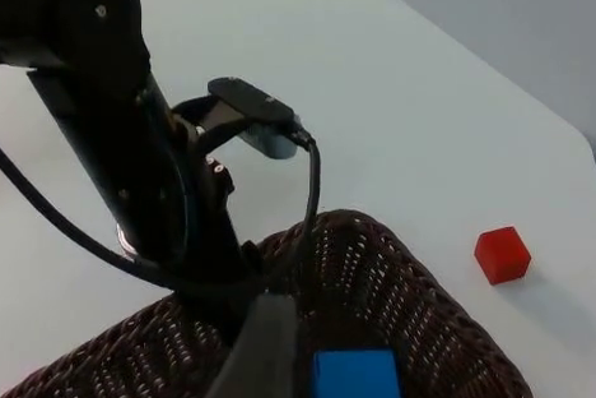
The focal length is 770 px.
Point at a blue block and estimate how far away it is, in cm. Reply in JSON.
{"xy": [355, 388], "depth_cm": 46.5}
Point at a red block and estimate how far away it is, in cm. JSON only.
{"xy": [502, 255], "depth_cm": 57.6}
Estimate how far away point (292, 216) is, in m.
0.627
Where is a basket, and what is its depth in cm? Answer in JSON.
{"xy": [442, 352], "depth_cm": 51.1}
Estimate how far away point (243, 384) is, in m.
0.087
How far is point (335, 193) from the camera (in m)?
0.644
